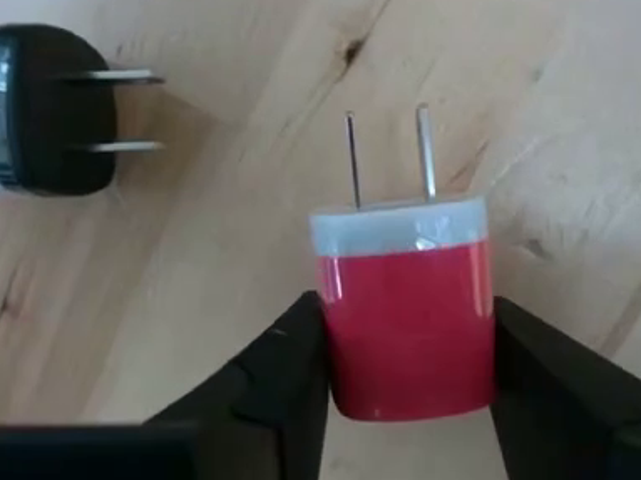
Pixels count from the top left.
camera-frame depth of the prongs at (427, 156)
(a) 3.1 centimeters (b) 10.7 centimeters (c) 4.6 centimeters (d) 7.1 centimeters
(b)

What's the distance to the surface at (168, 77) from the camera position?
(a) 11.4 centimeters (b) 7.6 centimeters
(a)

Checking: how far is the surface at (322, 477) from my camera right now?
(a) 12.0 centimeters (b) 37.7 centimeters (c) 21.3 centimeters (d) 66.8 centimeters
(a)

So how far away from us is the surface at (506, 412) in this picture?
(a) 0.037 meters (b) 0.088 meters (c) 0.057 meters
(b)

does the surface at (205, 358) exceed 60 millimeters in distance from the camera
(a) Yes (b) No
(a)

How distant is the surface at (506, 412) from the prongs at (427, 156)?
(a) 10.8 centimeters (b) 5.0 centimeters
(b)

